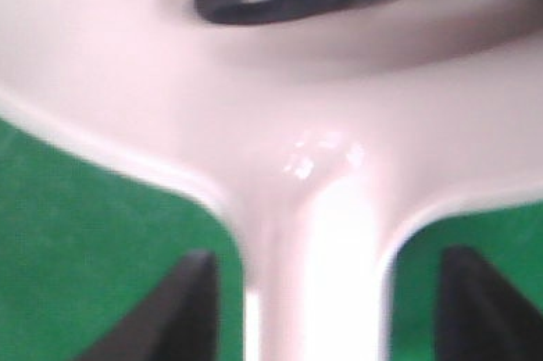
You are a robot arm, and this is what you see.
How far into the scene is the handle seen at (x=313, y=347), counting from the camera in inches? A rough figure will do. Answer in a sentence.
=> The handle seen at (x=313, y=347) sits about 5 inches away.
